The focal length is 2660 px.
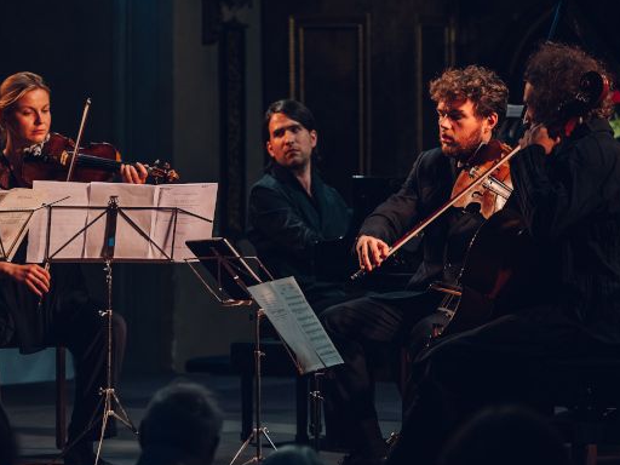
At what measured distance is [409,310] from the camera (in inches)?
379

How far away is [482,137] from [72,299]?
1625 millimetres

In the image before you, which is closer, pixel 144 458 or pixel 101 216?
pixel 144 458

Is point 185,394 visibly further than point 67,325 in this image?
No

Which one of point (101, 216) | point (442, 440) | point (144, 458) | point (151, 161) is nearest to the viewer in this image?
point (144, 458)

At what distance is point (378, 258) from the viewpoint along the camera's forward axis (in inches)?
359

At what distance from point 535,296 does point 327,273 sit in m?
2.07

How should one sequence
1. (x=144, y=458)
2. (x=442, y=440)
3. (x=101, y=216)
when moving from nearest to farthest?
(x=144, y=458)
(x=442, y=440)
(x=101, y=216)

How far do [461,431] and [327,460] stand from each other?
587 cm

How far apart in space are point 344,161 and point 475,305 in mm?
6209

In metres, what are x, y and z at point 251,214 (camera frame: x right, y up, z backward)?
(-0.23, 0.07, -10.36)

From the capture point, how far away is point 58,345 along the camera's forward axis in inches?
382

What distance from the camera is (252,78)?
14.5 m

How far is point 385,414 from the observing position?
1170cm

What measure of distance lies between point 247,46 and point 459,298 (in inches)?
236

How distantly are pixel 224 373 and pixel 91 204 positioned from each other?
504cm

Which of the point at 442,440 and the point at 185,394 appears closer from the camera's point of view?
the point at 185,394

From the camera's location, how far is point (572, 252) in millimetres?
7686

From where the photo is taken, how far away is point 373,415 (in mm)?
9275

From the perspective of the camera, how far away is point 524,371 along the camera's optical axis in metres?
7.61

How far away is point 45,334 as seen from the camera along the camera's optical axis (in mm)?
9620

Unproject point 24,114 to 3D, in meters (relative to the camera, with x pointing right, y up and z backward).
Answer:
(-1.05, 0.44, -9.82)

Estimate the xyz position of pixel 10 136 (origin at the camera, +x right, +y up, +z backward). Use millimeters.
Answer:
(-1115, 358, -9874)
